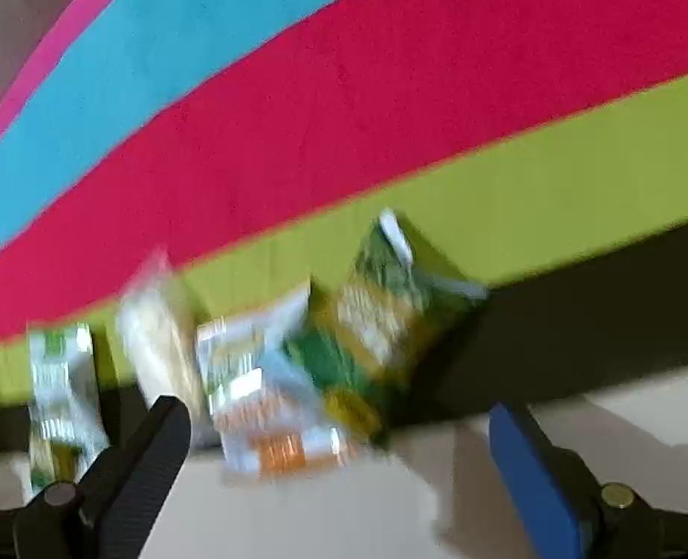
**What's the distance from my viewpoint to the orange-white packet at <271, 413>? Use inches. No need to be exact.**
6

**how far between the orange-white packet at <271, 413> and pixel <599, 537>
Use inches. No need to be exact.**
4

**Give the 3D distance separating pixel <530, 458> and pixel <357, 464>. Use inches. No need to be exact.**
3

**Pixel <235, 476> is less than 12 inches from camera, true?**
yes

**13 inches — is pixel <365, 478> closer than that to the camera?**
yes

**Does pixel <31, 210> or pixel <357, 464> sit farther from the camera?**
pixel <31, 210>

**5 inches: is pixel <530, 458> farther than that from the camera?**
no

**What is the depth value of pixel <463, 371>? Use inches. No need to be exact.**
5

